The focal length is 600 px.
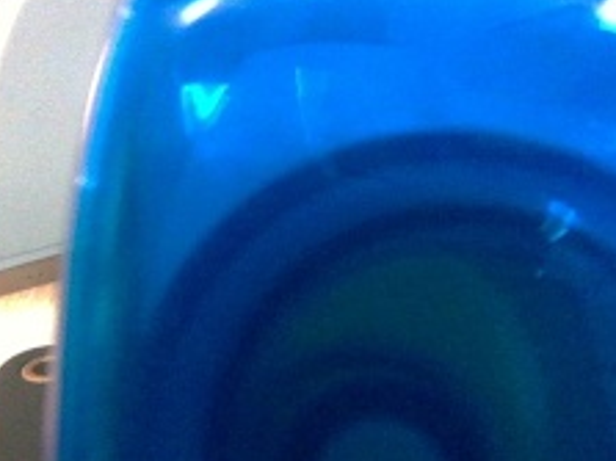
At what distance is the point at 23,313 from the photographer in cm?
18.1

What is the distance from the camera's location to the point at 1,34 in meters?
0.19

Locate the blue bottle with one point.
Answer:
[426, 293]

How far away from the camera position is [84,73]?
19.6 centimetres

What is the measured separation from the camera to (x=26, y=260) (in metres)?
0.16

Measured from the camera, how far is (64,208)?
0.615 feet

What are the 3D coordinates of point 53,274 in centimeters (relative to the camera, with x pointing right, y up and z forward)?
(-7.9, -1.4, 17.8)

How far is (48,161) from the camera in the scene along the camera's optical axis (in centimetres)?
19.0

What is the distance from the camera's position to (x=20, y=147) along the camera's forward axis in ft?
0.62

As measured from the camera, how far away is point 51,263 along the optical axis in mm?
170
